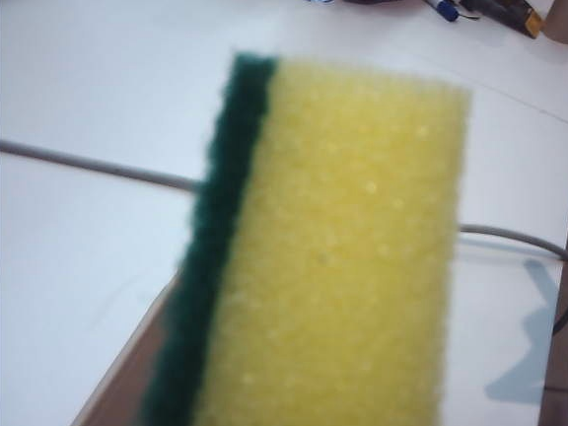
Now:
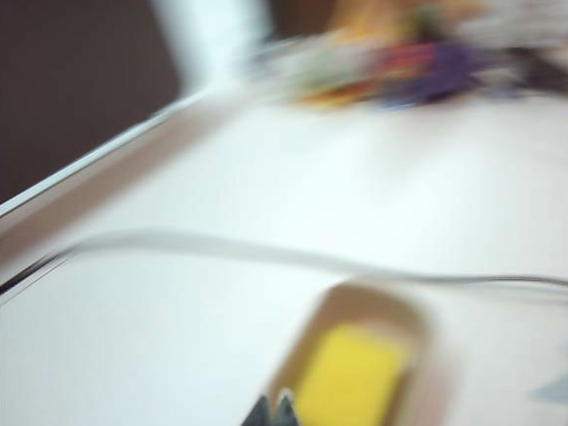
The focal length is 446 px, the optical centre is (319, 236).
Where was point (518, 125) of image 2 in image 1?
[453, 48]
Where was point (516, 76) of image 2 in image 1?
out of view
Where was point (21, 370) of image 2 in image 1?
out of view
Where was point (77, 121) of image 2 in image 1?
out of view
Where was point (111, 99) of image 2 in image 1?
out of view
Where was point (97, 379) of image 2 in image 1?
out of view
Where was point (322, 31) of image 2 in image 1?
out of view
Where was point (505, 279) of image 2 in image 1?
[451, 230]
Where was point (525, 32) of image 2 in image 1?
out of view
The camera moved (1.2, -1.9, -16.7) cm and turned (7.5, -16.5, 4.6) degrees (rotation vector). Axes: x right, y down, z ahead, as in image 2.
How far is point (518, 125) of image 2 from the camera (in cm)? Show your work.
Same point in image 1: (453, 48)
Lens distortion: small
Without the rotation = (453, 48) rotated by (-7.5, 16.5, -4.6) degrees = (584, 78)
Disparity in x = 584 - 518 = 66 px
Pixels from centre = 584 - 319 = 265 px
Depth = (focal length * move right - pixels from centre * move ahead) / disparity = (446 * 1.2 - 265 * (-16.7)) / 66 = (535.2 - (-4425.5)) / 66 = 4960.7 / 66 = 75.2 cm
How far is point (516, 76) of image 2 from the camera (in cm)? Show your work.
Same point in image 1: out of view, so can't triangulate
Depth ≈ 79.9 cm
